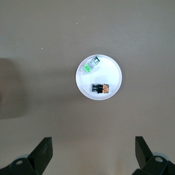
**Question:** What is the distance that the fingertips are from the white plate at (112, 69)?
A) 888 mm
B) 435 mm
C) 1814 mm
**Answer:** B

